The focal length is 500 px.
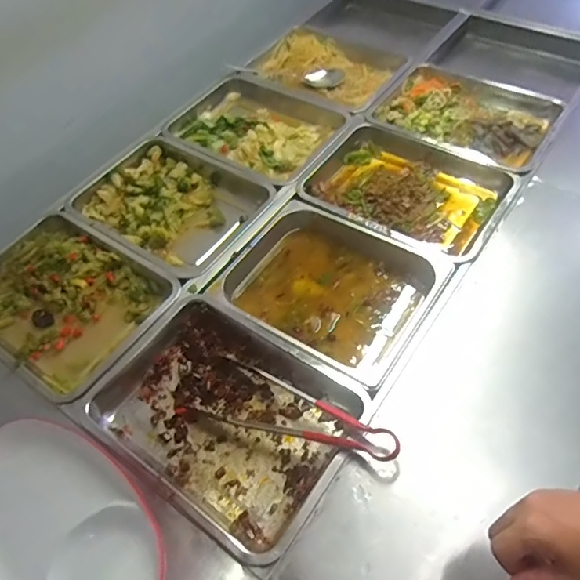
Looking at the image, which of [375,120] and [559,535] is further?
[375,120]

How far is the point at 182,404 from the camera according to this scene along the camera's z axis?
74.3cm

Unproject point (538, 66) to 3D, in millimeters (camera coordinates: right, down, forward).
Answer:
(627, -566, 1268)

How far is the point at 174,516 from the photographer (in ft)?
2.021

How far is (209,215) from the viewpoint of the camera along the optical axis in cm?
96.0

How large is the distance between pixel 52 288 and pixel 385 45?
115.8cm

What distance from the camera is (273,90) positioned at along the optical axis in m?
1.137

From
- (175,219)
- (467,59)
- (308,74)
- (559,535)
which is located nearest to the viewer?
(559,535)

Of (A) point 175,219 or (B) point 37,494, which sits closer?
(B) point 37,494

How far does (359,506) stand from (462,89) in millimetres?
936

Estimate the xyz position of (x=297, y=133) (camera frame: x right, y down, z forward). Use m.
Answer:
(0.016, -0.339, 1.086)

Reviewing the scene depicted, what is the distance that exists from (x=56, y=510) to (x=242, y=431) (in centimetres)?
24.9

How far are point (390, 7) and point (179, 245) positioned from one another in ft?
3.105

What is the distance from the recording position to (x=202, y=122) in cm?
110.7

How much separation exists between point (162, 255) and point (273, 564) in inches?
21.80

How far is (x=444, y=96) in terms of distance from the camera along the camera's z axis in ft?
3.598

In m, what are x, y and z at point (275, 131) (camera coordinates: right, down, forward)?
(-0.031, -0.340, 1.075)

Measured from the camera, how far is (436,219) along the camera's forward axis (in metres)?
0.917

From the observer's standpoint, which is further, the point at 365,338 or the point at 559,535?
the point at 365,338

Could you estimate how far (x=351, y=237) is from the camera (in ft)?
2.896

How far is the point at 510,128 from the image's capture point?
1.027m

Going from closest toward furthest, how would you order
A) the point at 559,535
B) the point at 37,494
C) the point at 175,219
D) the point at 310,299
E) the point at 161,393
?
the point at 559,535, the point at 37,494, the point at 161,393, the point at 310,299, the point at 175,219

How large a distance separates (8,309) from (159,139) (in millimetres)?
453
